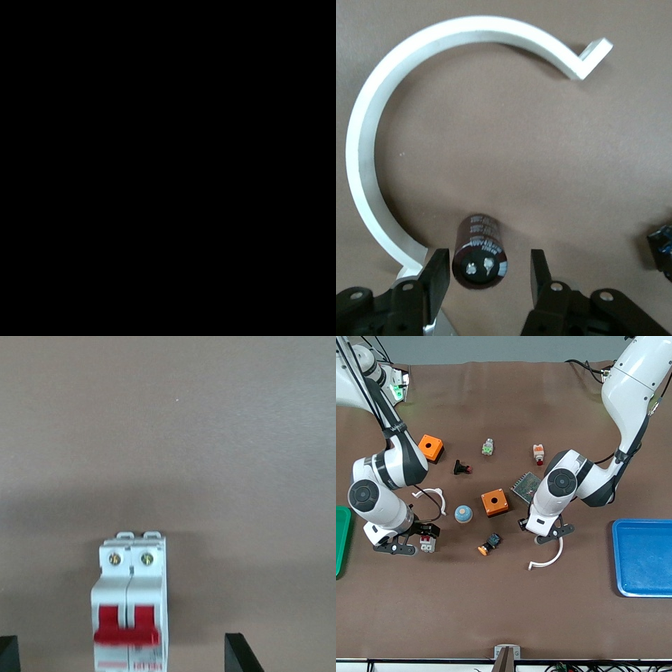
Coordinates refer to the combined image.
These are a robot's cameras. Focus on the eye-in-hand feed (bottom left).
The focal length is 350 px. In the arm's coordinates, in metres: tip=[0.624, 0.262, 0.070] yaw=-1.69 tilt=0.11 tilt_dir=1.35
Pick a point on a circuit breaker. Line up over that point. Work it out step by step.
Circuit breaker: at (131, 616)
Where the gripper would land: (124, 633)
Gap right in the image ≈ 0.003 m
Gap up in the image ≈ 0.006 m
Image right, in the arm's axes = (cos(yaw), sin(yaw)) = (cos(-1.69), sin(-1.69)) = (-0.119, -0.993)
Image up, in the arm's axes = (-sin(yaw), cos(yaw)) = (0.993, -0.119)
Move = gap right × image right + gap up × image up = 0.003 × (-0.119, -0.993) + 0.006 × (0.993, -0.119) = (0.006, -0.004) m
New position = tip + move = (0.624, 0.262) + (0.006, -0.004) = (0.630, 0.258) m
Length of the move = √(0.006² + (-0.004)²) = 0.007 m
Lined up before moving (within 0.02 m)? 0.007 < 0.02, so yes
